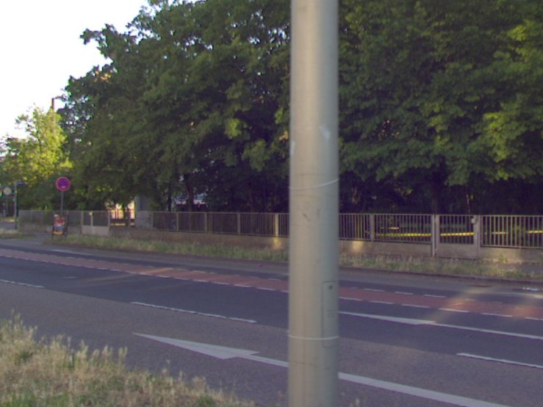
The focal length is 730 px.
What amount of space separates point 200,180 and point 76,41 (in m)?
8.03

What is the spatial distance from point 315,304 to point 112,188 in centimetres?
2587

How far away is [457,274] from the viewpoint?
53.7 ft

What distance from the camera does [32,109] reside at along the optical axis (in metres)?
57.1

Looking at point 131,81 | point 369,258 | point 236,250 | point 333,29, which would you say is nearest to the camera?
point 333,29

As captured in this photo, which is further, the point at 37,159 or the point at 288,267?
the point at 37,159

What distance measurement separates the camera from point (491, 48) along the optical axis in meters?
20.0

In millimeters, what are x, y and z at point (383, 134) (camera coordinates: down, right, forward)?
(-1970, 3286, 21270)

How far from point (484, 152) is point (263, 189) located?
47.4 ft

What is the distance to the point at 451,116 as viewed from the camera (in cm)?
1893

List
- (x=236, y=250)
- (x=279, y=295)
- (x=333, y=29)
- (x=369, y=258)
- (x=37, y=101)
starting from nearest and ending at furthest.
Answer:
1. (x=333, y=29)
2. (x=279, y=295)
3. (x=369, y=258)
4. (x=236, y=250)
5. (x=37, y=101)

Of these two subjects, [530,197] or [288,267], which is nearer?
[288,267]

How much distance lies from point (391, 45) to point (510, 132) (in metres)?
3.80

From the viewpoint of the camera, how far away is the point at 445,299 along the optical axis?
41.5 feet

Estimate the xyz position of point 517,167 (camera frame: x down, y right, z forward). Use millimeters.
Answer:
(-1016, 7020, 20557)

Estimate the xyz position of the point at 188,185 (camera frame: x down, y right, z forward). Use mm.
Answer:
(-777, -3604, 32464)

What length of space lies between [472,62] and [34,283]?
1280cm

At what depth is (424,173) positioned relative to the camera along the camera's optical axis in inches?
770

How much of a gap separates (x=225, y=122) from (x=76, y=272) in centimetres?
688

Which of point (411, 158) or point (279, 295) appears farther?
point (411, 158)

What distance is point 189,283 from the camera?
605 inches

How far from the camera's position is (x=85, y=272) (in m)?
18.6

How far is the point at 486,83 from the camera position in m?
19.8
